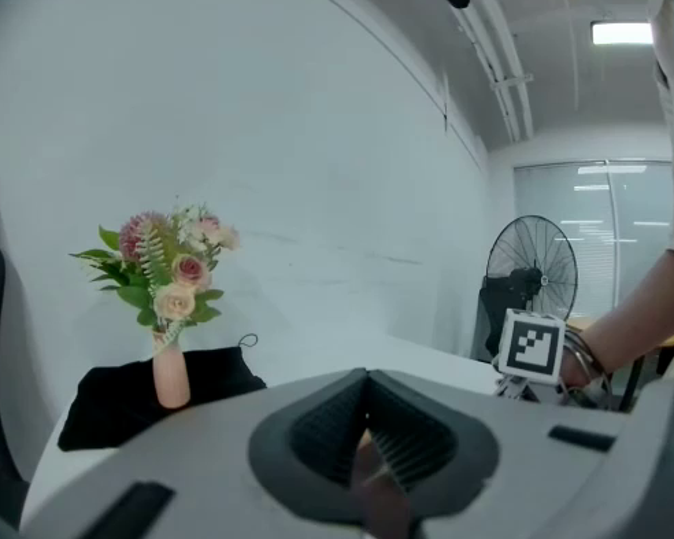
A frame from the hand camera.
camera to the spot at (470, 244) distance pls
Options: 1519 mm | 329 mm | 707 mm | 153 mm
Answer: 1519 mm
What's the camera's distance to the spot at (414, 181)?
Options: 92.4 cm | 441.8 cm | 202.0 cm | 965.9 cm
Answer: 92.4 cm
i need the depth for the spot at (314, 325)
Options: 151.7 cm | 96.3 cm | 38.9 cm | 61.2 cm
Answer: 61.2 cm
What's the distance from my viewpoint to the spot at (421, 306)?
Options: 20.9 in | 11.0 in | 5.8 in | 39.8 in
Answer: 39.8 in
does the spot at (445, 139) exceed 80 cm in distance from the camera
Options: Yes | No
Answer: Yes
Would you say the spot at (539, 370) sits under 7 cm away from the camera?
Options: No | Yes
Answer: No
